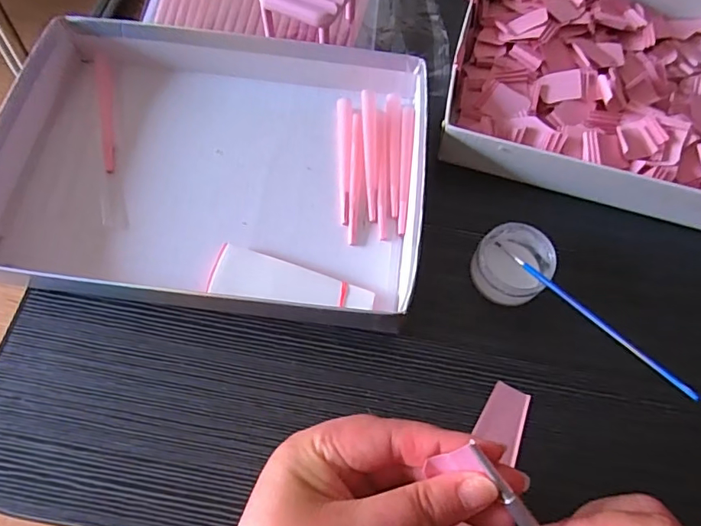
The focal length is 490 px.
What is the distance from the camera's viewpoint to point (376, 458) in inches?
8.39

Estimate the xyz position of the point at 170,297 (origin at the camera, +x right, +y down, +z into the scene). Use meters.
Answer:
(-0.121, 0.023, 0.332)

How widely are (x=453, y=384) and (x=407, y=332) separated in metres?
0.045

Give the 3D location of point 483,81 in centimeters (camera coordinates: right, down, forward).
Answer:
(10.7, -14.6, 39.6)

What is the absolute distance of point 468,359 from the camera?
0.330m

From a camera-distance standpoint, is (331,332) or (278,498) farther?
(331,332)

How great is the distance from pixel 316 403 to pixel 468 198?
0.643 feet

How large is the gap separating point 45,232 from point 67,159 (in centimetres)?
6.3

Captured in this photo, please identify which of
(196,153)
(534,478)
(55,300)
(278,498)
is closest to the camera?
(278,498)

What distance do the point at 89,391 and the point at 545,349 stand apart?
300mm

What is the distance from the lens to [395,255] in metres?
0.355

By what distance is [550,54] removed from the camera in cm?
40.0

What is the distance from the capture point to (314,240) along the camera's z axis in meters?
0.357

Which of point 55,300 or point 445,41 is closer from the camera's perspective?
point 55,300

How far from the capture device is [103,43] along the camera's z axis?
0.405 m

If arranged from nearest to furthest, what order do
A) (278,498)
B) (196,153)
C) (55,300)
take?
(278,498) → (55,300) → (196,153)

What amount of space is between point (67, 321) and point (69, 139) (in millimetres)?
148

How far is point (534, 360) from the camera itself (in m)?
0.333

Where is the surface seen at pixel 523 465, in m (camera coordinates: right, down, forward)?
(0.106, 0.125, 0.302)

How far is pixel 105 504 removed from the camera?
0.285m

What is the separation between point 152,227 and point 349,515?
0.246m

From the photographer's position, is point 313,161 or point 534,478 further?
point 313,161

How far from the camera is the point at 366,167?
1.234 ft
